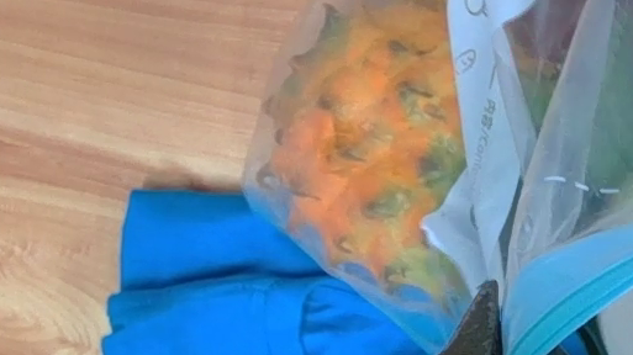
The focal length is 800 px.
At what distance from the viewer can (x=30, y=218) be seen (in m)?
0.382

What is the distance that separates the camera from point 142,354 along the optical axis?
348 millimetres

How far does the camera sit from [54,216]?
0.379m

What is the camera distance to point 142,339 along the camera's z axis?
1.137ft

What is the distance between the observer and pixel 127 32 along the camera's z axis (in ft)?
1.184

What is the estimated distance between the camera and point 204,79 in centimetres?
35.7

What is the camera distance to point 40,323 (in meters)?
0.388

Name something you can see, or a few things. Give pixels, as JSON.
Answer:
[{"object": "orange pineapple", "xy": [369, 138]}]
